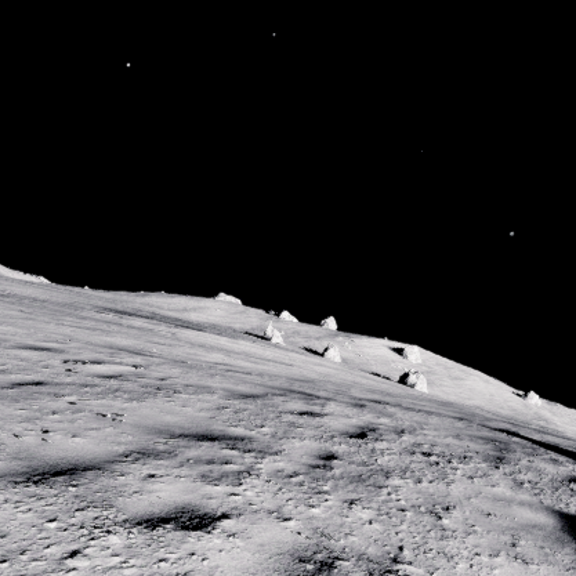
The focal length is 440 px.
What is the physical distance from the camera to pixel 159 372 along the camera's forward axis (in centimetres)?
828

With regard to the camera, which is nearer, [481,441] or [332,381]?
[481,441]

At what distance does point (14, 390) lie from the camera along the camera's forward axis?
5.68m

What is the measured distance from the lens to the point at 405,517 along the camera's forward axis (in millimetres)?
3633

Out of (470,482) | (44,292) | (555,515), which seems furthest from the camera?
(44,292)

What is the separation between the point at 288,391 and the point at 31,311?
920 cm

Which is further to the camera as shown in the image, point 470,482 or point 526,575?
point 470,482

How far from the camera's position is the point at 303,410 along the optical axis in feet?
23.4

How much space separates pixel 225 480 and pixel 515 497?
10.9 feet

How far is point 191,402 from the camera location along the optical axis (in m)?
6.35

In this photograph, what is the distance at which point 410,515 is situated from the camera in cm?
368

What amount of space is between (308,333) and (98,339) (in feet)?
224

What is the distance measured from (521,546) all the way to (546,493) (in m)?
1.99

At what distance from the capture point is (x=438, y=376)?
6758cm

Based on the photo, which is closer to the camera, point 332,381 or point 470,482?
point 470,482

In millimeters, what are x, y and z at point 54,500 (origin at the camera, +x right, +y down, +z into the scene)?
(-1581, 1471, 3008)

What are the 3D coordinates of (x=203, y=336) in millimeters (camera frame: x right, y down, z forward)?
(-3389, 2129, 18328)

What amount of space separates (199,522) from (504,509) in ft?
10.5

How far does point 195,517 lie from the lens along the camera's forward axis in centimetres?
307

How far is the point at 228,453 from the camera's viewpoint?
4507 millimetres

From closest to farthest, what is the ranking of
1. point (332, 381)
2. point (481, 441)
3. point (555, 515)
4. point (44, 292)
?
point (555, 515)
point (481, 441)
point (332, 381)
point (44, 292)

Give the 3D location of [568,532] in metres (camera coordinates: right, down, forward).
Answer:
(2.74, 2.40, 3.88)

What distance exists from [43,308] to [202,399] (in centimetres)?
1085
